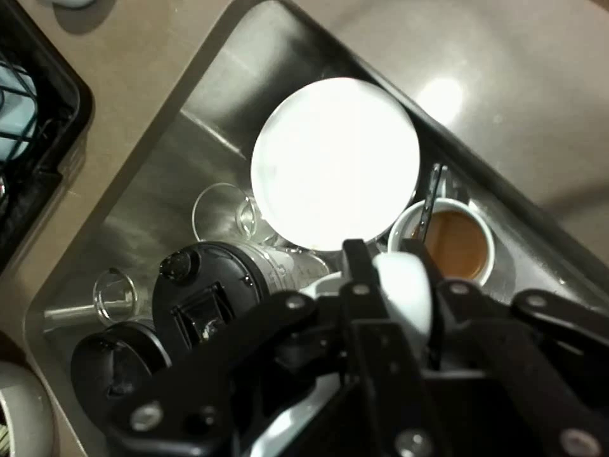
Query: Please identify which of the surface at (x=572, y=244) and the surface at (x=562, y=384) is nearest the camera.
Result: surface at (x=562, y=384)
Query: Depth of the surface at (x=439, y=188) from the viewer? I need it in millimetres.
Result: 394
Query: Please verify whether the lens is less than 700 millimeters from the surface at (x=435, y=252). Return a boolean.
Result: true
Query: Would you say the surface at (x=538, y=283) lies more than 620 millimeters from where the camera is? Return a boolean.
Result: false
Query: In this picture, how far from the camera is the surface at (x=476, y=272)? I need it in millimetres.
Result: 407
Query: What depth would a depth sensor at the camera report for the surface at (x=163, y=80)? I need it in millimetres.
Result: 378
